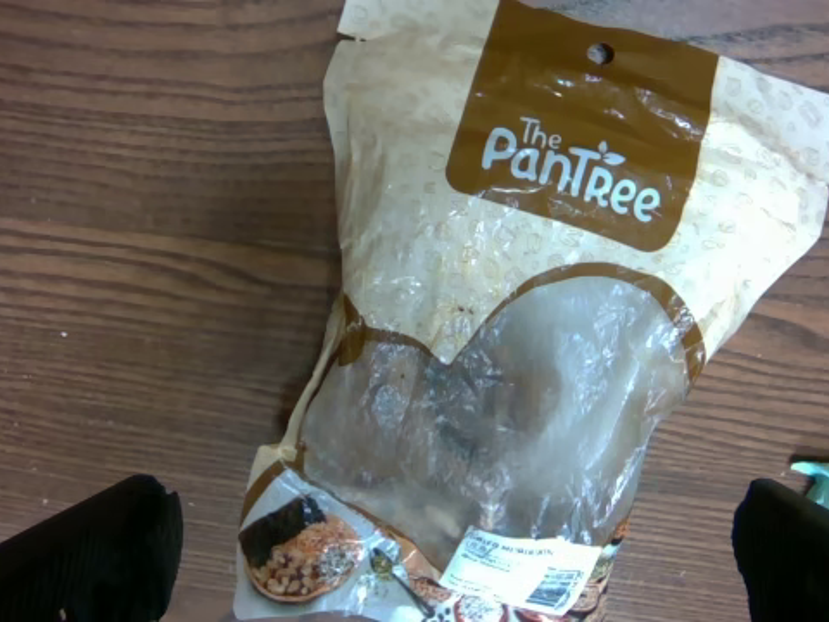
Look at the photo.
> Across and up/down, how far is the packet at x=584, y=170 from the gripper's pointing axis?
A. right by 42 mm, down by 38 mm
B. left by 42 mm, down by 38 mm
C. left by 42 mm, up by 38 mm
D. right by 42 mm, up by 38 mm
D
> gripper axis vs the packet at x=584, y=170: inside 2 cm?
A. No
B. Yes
A
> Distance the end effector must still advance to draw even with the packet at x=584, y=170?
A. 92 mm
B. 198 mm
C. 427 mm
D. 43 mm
A
